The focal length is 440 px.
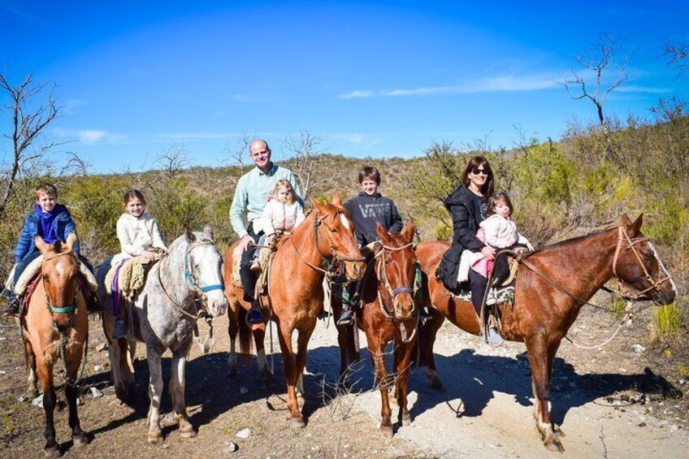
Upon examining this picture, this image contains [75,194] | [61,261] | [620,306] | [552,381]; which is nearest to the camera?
[61,261]

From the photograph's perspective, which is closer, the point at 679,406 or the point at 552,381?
the point at 679,406

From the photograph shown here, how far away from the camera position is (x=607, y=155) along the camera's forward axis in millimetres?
18172

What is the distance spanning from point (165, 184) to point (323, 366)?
48.4 ft

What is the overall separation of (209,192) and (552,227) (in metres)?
35.9

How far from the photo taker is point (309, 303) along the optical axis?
522 centimetres

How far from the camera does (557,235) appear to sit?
12.1m

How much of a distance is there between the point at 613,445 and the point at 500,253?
7.82ft

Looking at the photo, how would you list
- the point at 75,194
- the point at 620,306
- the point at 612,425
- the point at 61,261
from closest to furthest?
the point at 61,261
the point at 612,425
the point at 620,306
the point at 75,194

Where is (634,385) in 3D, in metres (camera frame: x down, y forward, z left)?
(2.15, 6.12, -4.00)

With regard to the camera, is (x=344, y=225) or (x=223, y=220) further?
(x=223, y=220)

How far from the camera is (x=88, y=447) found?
493 centimetres

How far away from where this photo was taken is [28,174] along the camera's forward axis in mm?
12734

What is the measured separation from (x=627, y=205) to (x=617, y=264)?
911cm

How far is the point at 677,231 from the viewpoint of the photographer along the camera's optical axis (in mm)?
9656

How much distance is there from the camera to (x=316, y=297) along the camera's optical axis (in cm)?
527

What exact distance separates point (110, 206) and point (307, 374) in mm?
11351

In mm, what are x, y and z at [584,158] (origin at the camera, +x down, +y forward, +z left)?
(-3180, 19781, -10679)

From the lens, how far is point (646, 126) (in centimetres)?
1728

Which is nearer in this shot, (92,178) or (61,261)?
(61,261)

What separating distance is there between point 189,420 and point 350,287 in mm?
2565

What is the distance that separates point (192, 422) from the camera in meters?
5.45

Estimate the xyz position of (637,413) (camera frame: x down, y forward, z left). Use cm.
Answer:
(228, 549, -361)
